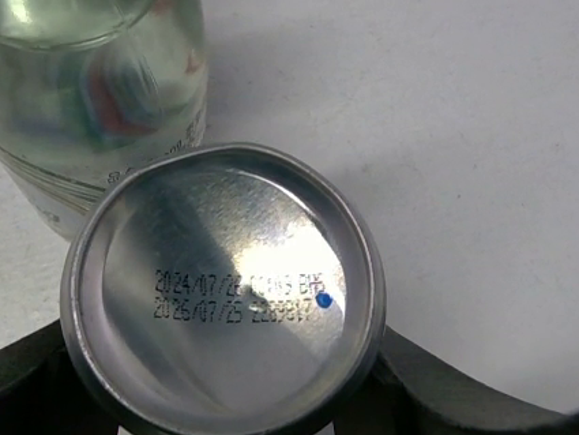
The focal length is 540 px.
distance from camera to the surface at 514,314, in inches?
9.4
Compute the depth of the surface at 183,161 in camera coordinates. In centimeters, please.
9.8
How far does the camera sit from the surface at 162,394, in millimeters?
81
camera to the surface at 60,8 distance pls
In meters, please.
0.101
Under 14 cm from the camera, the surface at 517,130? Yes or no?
no
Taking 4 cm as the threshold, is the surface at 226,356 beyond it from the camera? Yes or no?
yes
